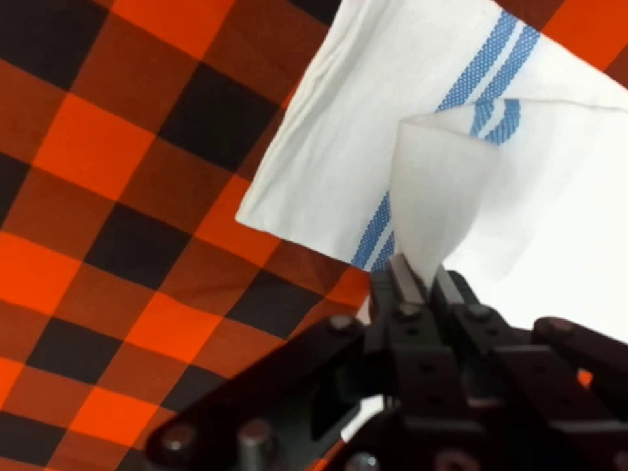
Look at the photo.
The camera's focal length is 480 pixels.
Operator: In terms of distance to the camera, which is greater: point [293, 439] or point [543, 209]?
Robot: Point [543, 209] is the more distant one.
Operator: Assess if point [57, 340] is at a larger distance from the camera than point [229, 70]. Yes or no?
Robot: Yes.
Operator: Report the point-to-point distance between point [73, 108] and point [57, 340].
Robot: About 13.5 centimeters apart.
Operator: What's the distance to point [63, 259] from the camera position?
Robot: Its depth is about 25.2 centimeters.
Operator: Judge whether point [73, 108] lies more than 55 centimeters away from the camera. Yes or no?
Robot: No.
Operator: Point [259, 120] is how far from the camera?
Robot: Its depth is about 22.8 centimeters.
